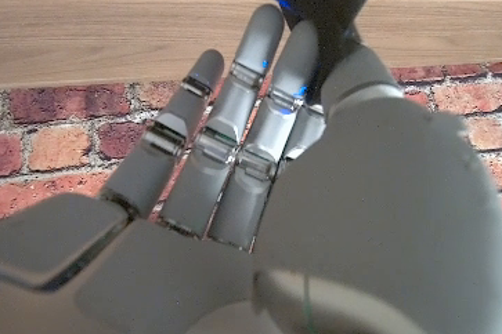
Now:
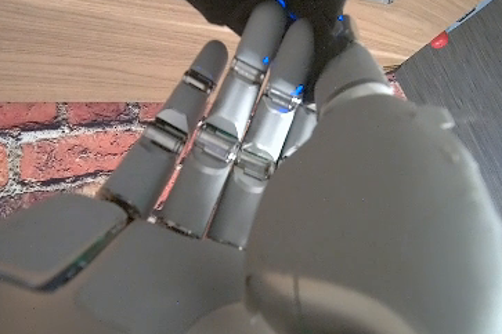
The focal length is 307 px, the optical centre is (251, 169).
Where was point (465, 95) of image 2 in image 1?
out of view
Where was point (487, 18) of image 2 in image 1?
out of view
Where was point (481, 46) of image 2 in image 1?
out of view
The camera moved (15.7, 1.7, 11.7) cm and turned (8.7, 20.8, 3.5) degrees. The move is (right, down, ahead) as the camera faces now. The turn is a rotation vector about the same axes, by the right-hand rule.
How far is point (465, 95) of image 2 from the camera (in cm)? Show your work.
In image 1: out of view, so can't triangulate
Estimated depth ≈ 151.3 cm
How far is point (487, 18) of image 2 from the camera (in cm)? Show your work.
In image 1: out of view, so can't triangulate
Estimated depth ≈ 141.6 cm
